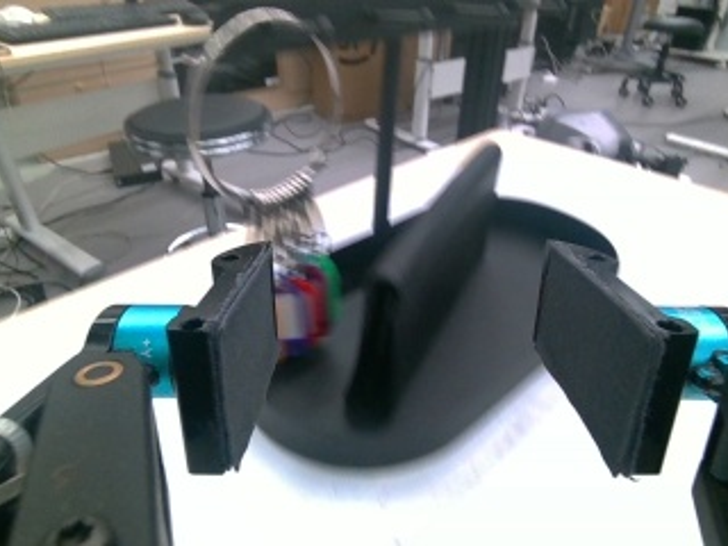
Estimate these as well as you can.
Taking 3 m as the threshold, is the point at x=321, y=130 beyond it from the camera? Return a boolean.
False
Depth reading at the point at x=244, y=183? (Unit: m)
2.01 m.
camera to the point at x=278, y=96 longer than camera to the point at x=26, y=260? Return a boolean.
True
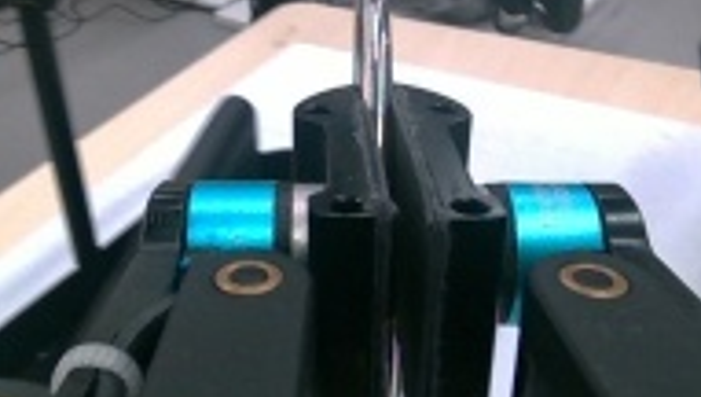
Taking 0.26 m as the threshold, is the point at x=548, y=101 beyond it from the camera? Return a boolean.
True
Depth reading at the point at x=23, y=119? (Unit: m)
1.83 m.
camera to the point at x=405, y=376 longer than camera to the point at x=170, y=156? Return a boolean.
False
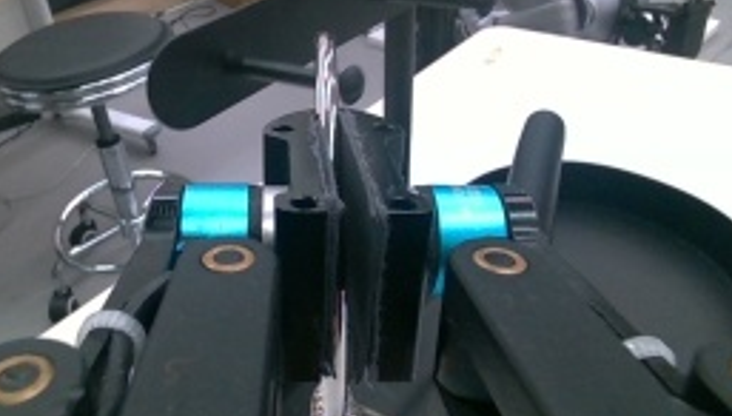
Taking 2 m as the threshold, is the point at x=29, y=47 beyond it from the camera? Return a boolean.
False
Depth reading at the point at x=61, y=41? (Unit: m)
0.98 m.
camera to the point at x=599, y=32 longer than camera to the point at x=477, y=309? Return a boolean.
True
